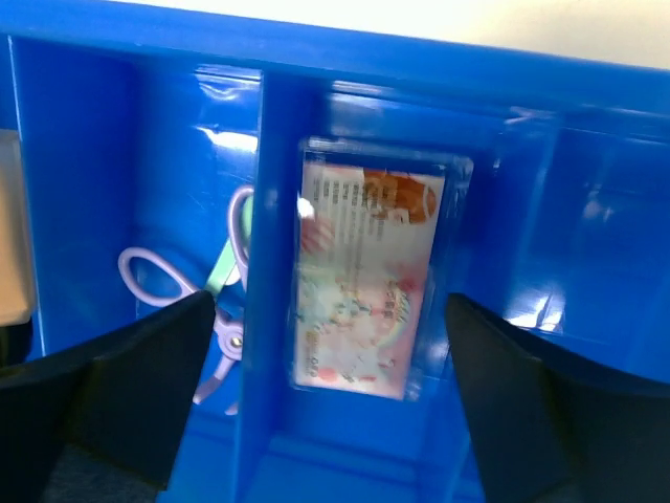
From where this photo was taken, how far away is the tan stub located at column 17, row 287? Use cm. 14.9 centimeters.
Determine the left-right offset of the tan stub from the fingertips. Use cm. Left: 11.4 centimeters.
